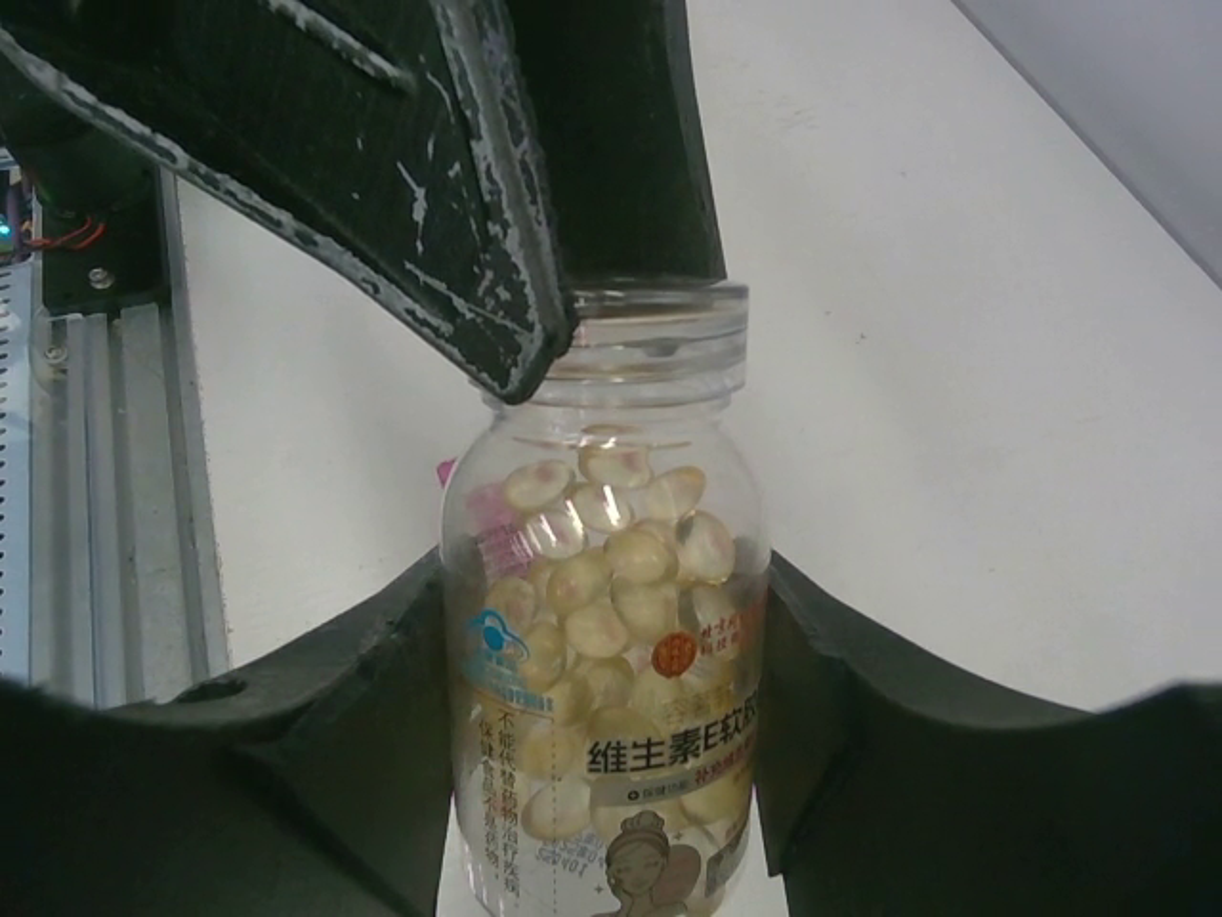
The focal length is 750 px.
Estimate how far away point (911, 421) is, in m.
0.465
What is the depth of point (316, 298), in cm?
47.2
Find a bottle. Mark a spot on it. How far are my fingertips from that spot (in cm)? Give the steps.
Where the fingertips would meet: at (606, 552), depth ≈ 14.9 cm
Bottle: at (604, 539), depth ≈ 9.4 cm
Forward = object depth − fingertip depth = 9.4 − 14.9 = -5.5 cm
Right of the fingertips ≈ 0.0 cm
Down from the fingertips ≈ -0.8 cm
Straight-line distance = √(forward² + right² + down²) = √((-5.5)² + 0.0² + (-0.8)²) = 5.6 cm
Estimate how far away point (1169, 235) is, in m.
0.574
